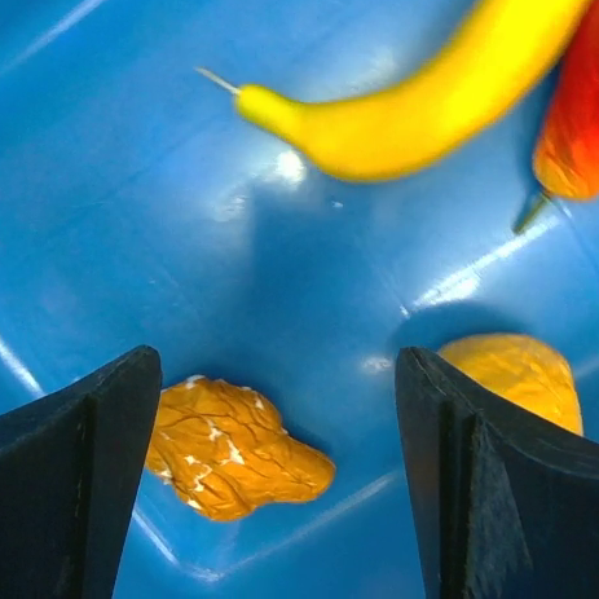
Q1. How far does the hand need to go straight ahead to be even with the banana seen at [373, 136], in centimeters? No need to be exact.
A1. About 8 cm

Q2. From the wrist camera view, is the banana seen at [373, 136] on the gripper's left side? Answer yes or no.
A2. No

